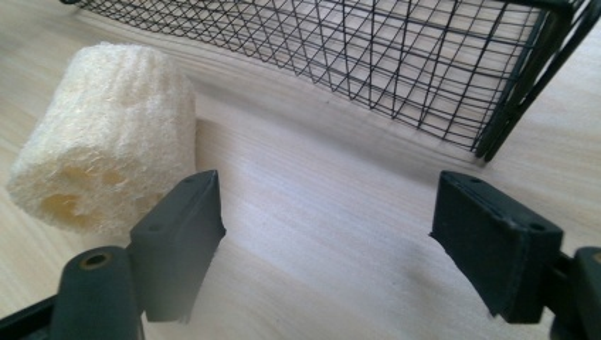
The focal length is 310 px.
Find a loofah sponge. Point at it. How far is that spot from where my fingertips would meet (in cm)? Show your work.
Where the fingertips would meet: pixel (324, 187), depth ≈ 11.2 cm
Loofah sponge: pixel (105, 159), depth ≈ 10.8 cm
Ahead = object depth − fingertip depth = 10.8 − 11.2 = -0.4 cm
Right of the fingertips ≈ -7.7 cm
Down from the fingertips ≈ -1.0 cm
Total distance = √(ahead² + right² + down²) = √((-0.4)² + (-7.7)² + (-1.0)²) = 7.8 cm
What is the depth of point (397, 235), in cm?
13.3
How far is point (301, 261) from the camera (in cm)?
13.5
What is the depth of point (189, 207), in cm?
7.6
